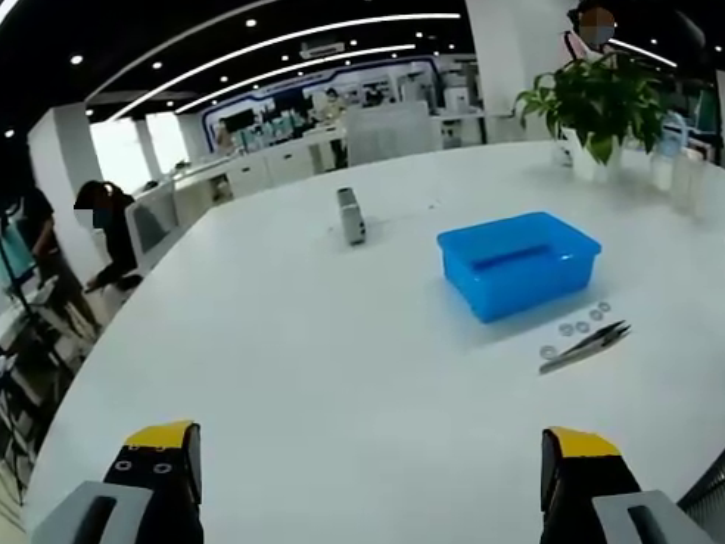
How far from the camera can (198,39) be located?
2891 mm

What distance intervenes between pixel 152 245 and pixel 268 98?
15.071 feet

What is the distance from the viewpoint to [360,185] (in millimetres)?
840

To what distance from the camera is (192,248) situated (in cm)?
71.6

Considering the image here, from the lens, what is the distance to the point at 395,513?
159 mm

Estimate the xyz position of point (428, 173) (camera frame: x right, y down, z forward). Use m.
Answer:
(0.181, -0.276, 0.822)

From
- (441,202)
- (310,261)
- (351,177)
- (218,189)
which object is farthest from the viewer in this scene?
(218,189)

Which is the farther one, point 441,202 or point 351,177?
point 351,177

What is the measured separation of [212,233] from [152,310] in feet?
1.147

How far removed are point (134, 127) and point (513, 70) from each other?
229.89 inches

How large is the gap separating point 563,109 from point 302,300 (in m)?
0.684

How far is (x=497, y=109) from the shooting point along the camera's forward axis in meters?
3.033

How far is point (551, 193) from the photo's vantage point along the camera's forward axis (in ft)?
1.823

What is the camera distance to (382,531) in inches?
5.86

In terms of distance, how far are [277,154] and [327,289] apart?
2414mm

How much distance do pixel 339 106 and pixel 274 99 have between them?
3.956 ft

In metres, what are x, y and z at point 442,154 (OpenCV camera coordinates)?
(0.279, -0.415, 1.011)

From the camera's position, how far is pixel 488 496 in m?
0.153

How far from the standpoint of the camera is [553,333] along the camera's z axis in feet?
0.846

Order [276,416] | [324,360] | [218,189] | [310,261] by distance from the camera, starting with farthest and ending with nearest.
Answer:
[218,189] → [310,261] → [324,360] → [276,416]

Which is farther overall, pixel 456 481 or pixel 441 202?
pixel 441 202

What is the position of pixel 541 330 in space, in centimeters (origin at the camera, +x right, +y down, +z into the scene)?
(17.5, 5.7, 26.5)

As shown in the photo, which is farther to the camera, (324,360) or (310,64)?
(310,64)
